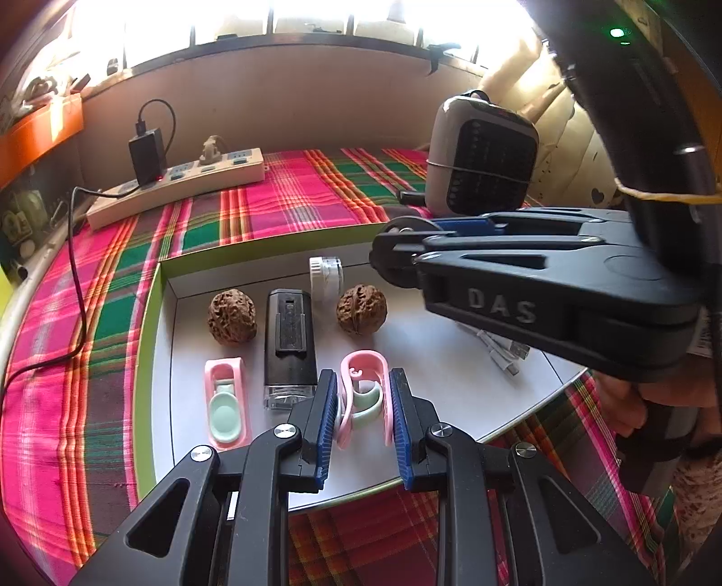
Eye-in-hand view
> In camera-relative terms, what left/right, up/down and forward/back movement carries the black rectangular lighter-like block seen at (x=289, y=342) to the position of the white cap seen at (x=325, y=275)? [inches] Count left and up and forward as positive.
(-0.6, +1.4, +1.1)
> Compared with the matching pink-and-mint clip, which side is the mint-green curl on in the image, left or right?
right
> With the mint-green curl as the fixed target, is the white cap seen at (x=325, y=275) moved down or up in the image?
down
